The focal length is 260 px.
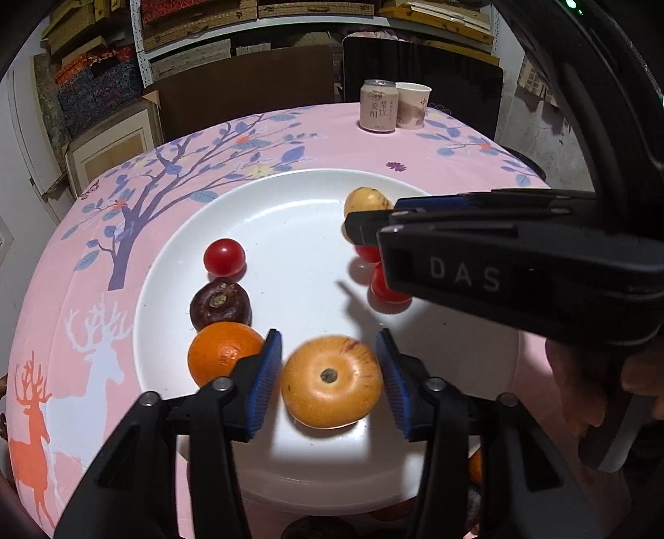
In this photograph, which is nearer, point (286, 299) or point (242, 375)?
point (242, 375)

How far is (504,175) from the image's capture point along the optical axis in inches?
11.85

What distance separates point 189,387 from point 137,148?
4.154ft

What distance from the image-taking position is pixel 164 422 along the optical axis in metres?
0.059

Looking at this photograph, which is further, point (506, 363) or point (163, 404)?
point (506, 363)

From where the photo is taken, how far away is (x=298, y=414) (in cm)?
10.2

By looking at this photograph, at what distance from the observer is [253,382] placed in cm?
8.0

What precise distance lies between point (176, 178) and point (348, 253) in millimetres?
291

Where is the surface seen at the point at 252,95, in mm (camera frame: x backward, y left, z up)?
(-922, 346, 808)

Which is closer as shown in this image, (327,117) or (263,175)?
(263,175)

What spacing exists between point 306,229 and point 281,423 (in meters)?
0.155

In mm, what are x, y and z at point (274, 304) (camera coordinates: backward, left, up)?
(-175, 38, -22)

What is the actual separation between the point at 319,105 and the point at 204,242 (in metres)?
0.451

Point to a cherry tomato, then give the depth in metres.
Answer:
(224, 257), 0.168 metres

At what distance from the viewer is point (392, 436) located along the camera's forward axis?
117 millimetres

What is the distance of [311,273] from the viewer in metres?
0.192

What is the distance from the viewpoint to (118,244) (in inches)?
8.89

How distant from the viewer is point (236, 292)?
15.6cm

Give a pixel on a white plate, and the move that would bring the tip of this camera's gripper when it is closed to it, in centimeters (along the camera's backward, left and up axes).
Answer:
[290, 199], offset (-9.6, 3.4, 10.3)

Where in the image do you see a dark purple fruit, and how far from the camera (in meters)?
[220,306], 0.147 meters

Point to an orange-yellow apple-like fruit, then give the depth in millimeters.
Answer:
(331, 381), 105 millimeters
